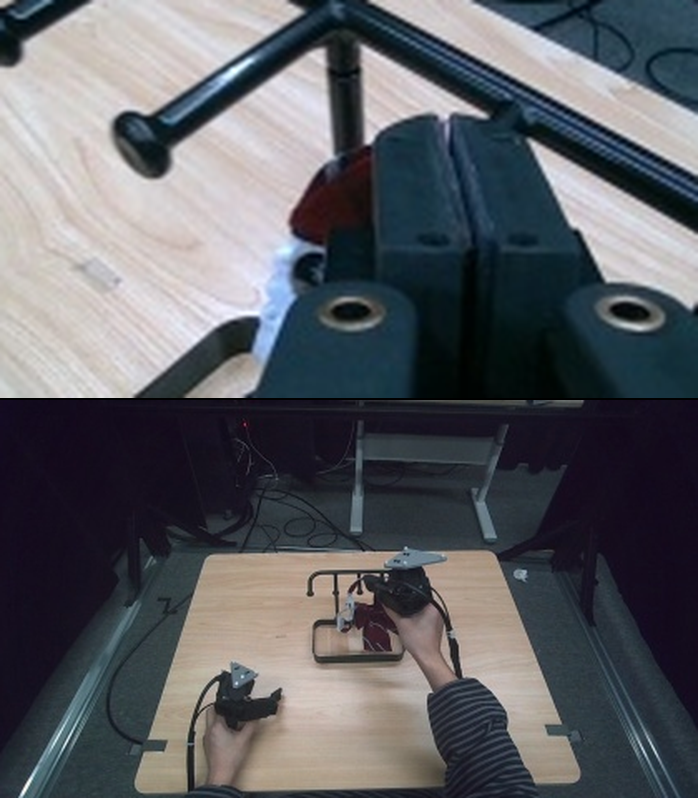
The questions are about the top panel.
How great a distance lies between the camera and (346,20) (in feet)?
0.516

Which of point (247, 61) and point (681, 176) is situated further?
point (247, 61)

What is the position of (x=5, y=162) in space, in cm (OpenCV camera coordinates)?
(-16.8, -1.9, 40.0)

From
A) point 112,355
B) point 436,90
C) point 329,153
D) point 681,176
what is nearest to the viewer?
point 681,176

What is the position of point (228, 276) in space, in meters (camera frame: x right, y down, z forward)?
(-0.051, 0.033, 0.353)

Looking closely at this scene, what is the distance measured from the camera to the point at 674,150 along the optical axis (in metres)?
0.400

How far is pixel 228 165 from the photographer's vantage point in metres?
0.397

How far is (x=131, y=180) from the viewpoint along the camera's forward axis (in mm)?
392

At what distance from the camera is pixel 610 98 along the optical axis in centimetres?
42.8

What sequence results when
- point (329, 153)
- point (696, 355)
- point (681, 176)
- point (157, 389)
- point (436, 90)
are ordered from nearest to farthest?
point (696, 355), point (681, 176), point (157, 389), point (329, 153), point (436, 90)

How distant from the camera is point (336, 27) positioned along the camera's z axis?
0.158m

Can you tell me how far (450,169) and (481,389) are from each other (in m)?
0.030

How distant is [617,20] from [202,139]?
52.79 inches

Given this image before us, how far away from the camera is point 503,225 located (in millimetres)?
83

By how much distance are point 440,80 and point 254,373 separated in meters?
0.189

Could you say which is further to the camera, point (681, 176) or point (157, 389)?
point (157, 389)

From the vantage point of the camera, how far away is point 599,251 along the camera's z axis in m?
0.357

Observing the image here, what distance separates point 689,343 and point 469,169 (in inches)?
1.43

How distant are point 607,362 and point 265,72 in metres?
0.100

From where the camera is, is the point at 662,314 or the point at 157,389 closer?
the point at 662,314

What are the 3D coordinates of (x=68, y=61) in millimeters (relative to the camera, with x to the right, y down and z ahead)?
(-156, -77, 454)

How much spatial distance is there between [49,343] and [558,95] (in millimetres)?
278

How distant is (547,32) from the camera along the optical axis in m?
1.532
